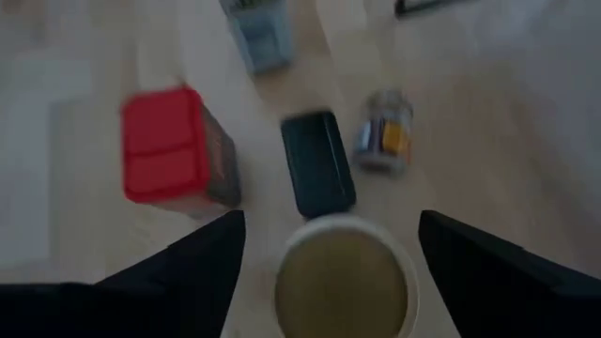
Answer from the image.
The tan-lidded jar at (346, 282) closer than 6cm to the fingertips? yes
